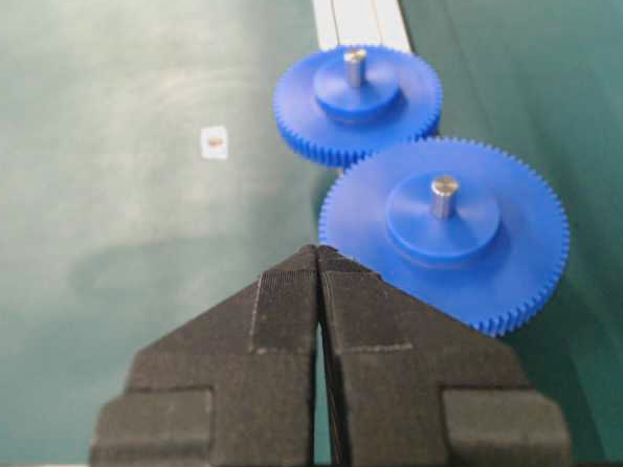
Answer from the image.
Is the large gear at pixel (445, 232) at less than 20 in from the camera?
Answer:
yes
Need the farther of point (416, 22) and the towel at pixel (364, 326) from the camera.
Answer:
no towel in view
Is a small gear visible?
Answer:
yes
